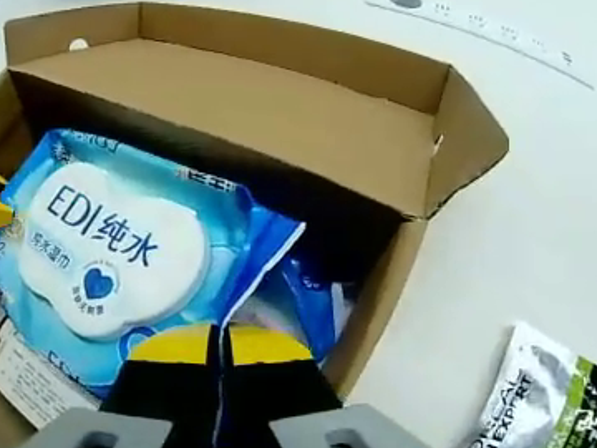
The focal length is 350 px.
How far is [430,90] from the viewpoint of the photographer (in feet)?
0.727

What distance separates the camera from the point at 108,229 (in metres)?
0.134

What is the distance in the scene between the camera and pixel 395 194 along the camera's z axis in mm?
120

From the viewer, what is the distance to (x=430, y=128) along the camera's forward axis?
7.98 inches

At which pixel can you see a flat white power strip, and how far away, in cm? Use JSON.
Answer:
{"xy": [483, 29], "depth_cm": 30.4}

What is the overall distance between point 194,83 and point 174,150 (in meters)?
0.061

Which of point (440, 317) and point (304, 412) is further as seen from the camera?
point (440, 317)

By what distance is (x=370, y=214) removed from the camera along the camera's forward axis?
12.2 cm

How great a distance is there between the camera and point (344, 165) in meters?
0.132

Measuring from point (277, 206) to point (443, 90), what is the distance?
0.520 ft

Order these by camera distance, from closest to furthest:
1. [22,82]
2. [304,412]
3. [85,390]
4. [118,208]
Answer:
[304,412]
[85,390]
[118,208]
[22,82]

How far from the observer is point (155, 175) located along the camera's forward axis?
143mm

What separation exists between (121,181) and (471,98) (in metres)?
0.170

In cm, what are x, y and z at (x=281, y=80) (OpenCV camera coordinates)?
(-0.9, -9.7, 22.3)

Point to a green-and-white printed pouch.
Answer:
[559, 427]

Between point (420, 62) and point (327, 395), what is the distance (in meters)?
0.217

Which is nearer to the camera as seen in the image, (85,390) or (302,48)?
(85,390)

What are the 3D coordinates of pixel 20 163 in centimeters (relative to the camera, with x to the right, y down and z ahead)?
(-22.9, -4.4, 22.0)

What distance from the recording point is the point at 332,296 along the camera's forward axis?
146mm
